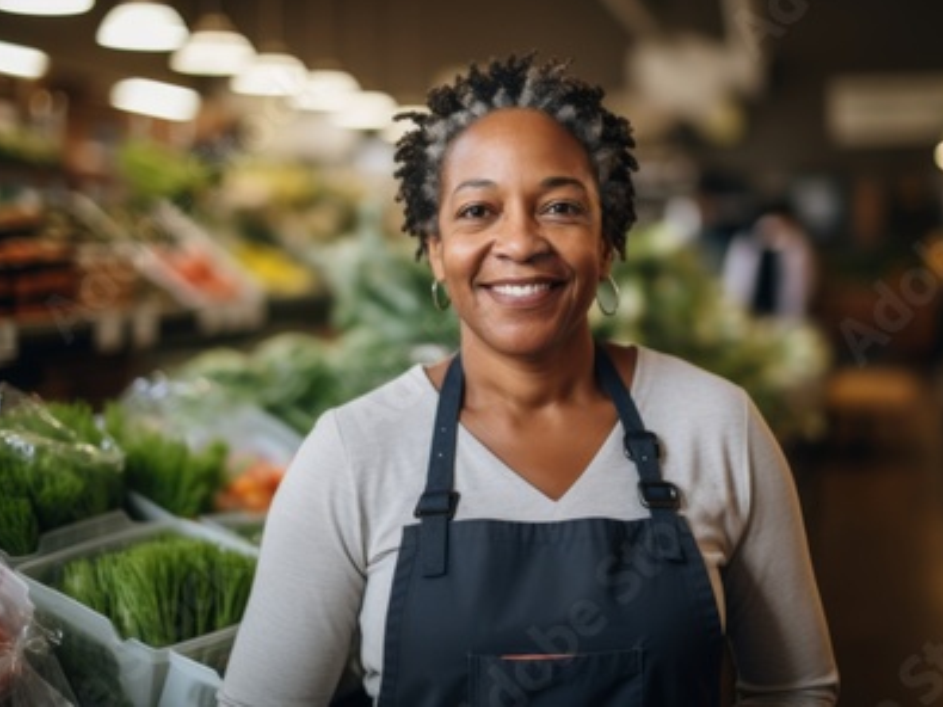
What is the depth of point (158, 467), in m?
2.22
